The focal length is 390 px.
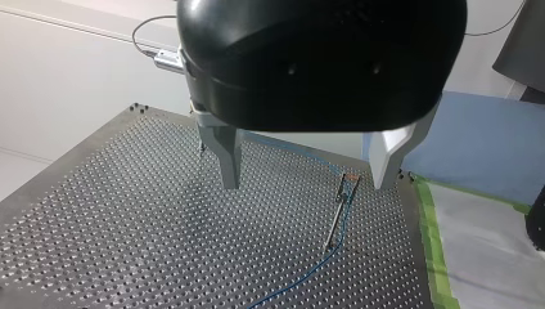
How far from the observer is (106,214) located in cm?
72.3

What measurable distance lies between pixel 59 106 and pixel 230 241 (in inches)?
53.22

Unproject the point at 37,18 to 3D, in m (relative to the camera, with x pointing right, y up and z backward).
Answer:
(-0.928, 0.574, -1.517)

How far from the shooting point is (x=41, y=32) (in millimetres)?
1540

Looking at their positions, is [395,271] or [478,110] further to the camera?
[478,110]

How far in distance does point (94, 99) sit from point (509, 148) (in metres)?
1.594

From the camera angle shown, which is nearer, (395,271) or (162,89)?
(395,271)

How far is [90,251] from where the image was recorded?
0.643m

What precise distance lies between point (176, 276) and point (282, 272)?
180 millimetres

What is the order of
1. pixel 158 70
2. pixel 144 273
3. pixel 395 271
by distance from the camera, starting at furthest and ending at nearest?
pixel 158 70, pixel 395 271, pixel 144 273

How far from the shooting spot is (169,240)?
2.295ft

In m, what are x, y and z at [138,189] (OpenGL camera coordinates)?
(-0.284, -0.047, -0.802)

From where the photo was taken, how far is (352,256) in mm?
760

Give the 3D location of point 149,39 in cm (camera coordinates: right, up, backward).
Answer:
(-49.5, 49.5, -152.4)

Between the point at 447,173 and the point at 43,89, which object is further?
the point at 43,89

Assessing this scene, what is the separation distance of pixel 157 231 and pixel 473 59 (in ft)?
4.547

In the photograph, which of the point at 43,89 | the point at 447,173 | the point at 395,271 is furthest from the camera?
the point at 43,89

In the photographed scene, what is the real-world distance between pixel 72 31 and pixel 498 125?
5.276ft

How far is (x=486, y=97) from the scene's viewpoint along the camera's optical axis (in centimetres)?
145.2

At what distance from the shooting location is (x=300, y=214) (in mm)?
842

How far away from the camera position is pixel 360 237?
0.817m

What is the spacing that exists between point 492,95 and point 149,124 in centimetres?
134.0

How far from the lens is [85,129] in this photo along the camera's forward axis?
1743 mm
